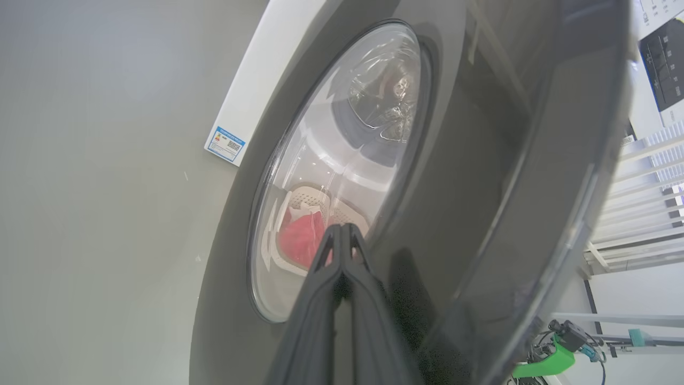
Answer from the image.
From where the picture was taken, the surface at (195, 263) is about 63.2 centimetres away.
